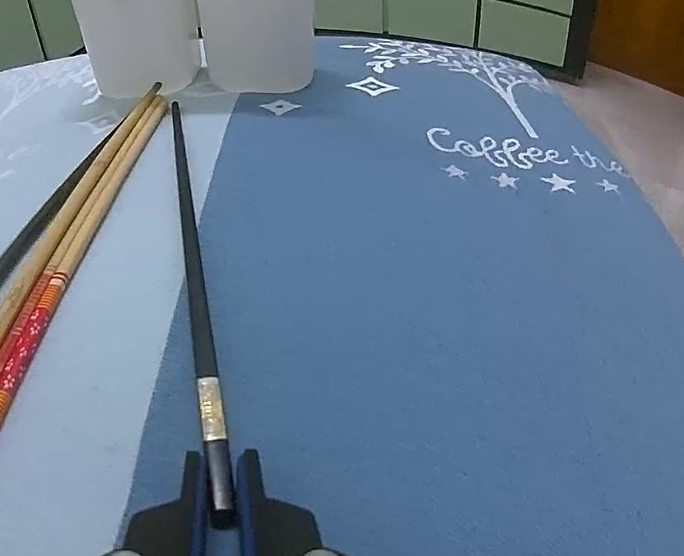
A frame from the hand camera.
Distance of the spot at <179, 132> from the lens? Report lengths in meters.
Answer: 0.247 meters
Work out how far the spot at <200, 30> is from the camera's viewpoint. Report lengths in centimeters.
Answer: 27.8 centimeters
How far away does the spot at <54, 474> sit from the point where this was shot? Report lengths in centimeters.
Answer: 11.4 centimeters
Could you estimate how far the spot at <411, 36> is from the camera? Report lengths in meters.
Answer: 1.902 meters
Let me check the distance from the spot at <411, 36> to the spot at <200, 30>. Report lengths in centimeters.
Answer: 186.9 centimeters
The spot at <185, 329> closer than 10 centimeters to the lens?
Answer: no
